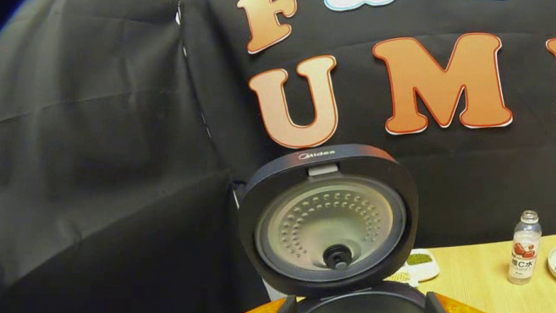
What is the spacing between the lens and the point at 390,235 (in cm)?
34.7

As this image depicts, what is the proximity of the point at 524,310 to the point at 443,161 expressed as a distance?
503 mm

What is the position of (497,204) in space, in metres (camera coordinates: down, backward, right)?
(0.142, -0.567, 0.612)

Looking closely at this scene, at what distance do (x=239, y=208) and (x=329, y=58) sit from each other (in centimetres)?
64.8

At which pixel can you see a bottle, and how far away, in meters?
(525, 247), 0.343 meters

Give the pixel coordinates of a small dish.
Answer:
[419,264]

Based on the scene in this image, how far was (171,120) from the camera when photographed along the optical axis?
0.94 metres

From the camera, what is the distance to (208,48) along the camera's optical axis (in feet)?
3.36

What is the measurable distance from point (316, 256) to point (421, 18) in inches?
29.08

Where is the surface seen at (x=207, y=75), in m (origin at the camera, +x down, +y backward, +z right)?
(-0.375, -1.048, -0.304)

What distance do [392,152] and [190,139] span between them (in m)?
0.72

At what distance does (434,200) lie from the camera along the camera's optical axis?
0.68m

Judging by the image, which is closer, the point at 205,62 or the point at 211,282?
the point at 211,282

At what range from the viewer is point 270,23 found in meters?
0.86

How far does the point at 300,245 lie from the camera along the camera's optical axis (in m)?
0.36

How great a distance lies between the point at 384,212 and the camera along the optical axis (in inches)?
12.96

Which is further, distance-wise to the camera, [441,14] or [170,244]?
[170,244]

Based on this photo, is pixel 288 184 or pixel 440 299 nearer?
pixel 440 299

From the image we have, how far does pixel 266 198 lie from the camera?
1.010 ft
